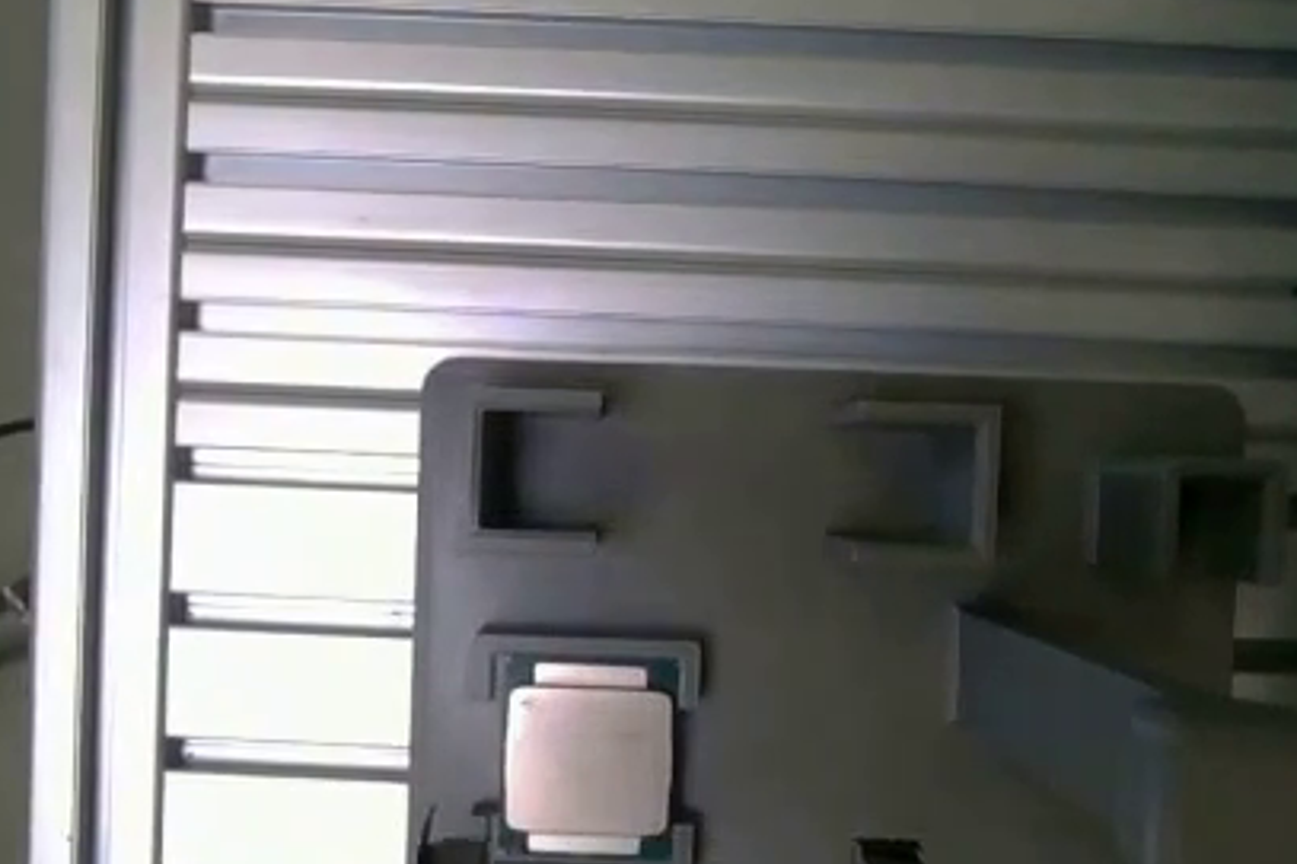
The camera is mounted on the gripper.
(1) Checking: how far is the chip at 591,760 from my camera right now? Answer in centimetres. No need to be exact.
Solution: 32
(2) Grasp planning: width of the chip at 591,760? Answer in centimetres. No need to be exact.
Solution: 4
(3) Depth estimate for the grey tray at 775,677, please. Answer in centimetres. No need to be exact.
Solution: 33
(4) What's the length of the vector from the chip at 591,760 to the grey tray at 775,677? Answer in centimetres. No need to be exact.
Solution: 5
